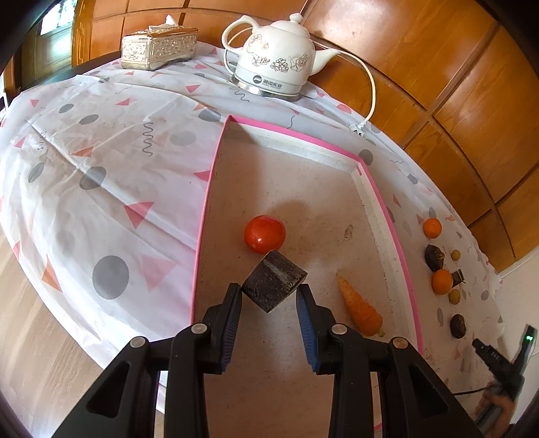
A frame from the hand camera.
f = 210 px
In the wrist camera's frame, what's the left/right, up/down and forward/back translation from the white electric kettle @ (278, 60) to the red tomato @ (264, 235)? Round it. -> Left 2 cm; down 31 cm; back 13 cm.
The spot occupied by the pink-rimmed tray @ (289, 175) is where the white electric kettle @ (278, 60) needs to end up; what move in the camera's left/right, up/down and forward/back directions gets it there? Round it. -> Right 0 cm; down 24 cm; back 5 cm.
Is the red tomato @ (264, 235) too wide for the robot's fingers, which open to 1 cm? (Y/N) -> Y.
